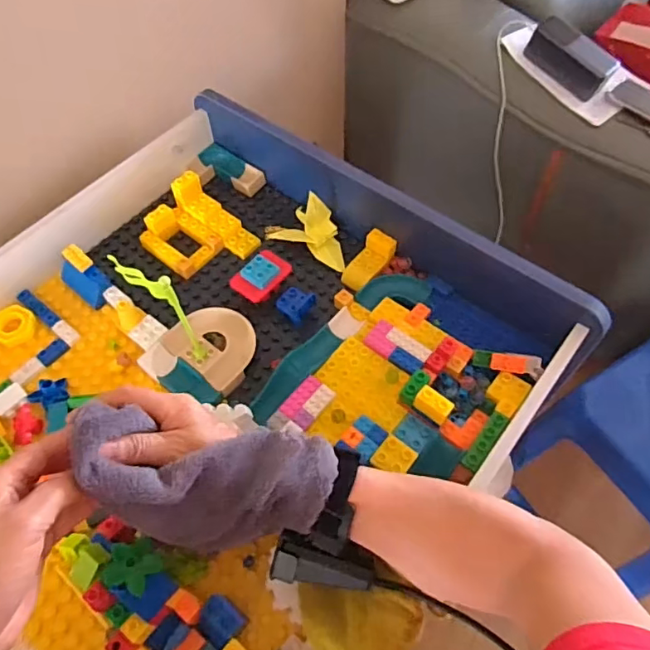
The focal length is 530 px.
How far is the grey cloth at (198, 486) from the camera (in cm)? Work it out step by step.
Opposite edges: (70, 447), (332, 491)
Real span ≈ 17.9 cm
Span in pixels = √((332 - 70)² + (491 - 447)²) = 266 px
Distance from the camera = focal length × real span / span in pixels = 530 × 17.9 / 266 = 35.7 cm
